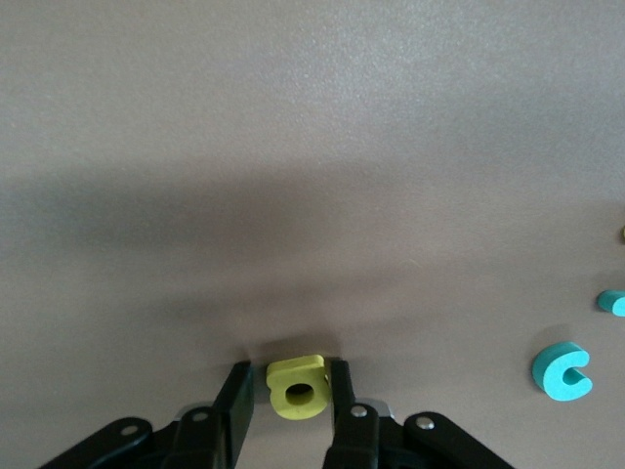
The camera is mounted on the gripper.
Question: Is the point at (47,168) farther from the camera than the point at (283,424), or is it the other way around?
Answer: the point at (283,424)

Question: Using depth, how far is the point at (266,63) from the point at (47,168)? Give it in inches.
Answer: about 3.2 in

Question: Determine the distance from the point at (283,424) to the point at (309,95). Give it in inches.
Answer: about 5.3 in

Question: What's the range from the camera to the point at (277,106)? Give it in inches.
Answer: about 5.0 in

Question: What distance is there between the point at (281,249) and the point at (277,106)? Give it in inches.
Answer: about 2.0 in

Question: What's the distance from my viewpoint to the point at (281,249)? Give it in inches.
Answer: about 5.6 in

